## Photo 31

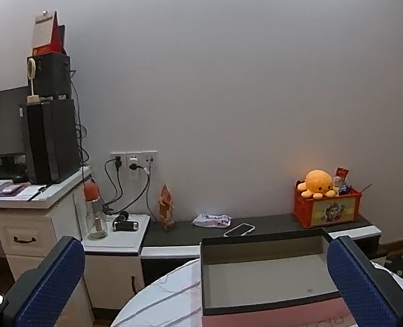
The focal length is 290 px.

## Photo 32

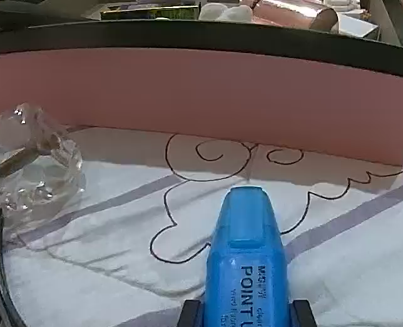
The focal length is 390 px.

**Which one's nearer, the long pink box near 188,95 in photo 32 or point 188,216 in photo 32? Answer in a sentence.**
Pretty sure it's point 188,216 in photo 32.

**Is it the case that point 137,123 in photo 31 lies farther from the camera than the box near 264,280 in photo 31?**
yes

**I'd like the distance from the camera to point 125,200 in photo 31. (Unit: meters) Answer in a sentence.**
It's roughly 1.52 m from the lens.

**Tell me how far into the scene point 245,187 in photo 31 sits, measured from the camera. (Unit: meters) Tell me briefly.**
Around 1.53 m.

